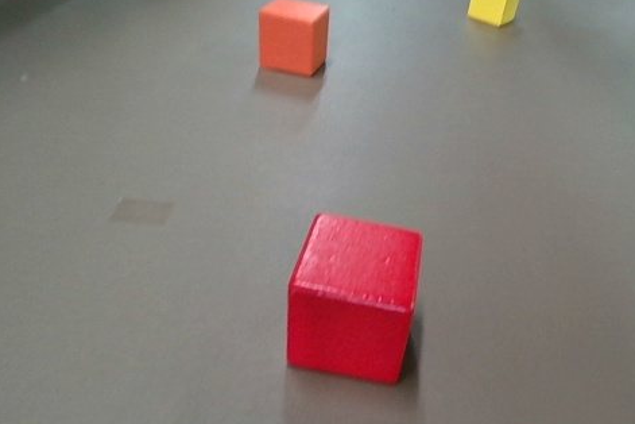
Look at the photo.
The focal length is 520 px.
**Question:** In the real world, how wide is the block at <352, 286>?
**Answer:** Close to 48 millimeters.

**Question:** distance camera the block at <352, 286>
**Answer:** Roughly 200 millimeters.

